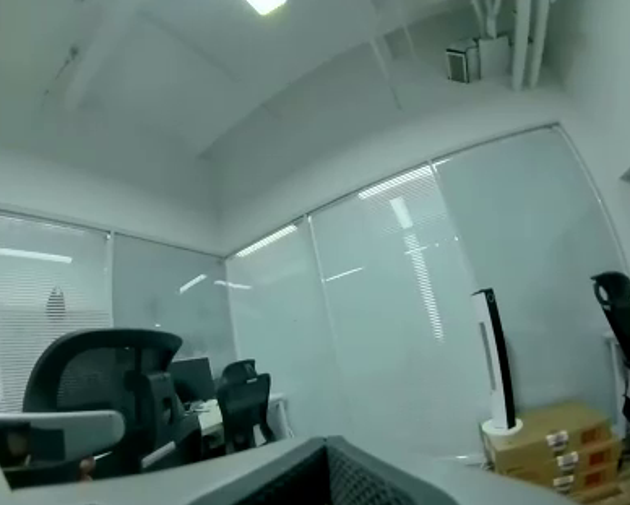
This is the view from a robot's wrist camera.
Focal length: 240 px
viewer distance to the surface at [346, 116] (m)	2.52
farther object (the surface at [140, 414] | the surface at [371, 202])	surface at [371, 202]
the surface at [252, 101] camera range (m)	2.77
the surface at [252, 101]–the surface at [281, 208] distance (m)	1.35
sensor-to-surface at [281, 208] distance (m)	2.66
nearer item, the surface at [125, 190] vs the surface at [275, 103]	surface at [125, 190]
